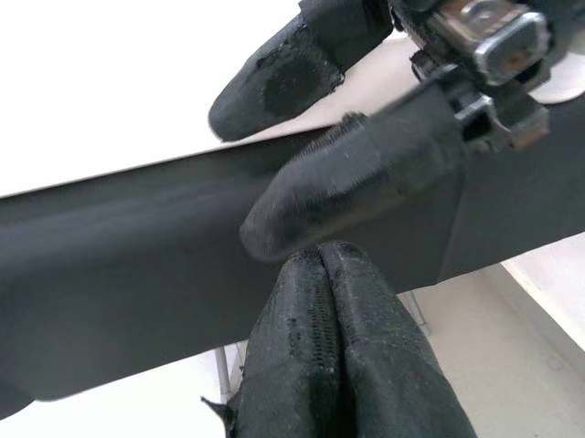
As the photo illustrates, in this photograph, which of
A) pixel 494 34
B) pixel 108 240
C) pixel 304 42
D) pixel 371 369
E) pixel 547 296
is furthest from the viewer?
pixel 547 296

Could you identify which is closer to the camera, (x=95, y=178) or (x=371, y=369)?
(x=371, y=369)

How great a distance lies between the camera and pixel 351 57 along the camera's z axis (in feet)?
0.447

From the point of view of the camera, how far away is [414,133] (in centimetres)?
8.8

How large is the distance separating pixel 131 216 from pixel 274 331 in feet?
0.553

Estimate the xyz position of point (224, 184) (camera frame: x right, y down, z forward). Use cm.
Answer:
(-3.9, -1.8, 20.3)

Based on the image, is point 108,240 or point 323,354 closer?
point 323,354

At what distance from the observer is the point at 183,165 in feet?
0.692

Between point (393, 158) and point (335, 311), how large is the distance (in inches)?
1.58

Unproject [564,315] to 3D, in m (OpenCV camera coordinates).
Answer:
(0.570, 0.207, 0.785)

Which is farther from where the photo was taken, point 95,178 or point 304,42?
point 95,178

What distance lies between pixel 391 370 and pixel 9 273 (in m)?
0.224

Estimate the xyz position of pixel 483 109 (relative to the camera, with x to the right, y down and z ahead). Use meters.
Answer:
(0.045, -0.026, 0.088)

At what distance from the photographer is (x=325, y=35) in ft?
0.422

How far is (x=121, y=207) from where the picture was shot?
20.6 centimetres

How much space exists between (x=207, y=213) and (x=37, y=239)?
0.092m

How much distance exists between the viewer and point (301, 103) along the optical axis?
14.8 centimetres

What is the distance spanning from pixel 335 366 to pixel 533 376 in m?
0.940

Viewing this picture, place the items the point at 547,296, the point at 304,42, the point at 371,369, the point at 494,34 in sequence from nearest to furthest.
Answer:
the point at 371,369
the point at 494,34
the point at 304,42
the point at 547,296

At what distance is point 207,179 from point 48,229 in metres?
0.090

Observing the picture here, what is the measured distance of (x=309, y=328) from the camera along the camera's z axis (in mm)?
62

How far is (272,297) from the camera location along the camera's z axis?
74mm

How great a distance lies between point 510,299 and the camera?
85.9cm
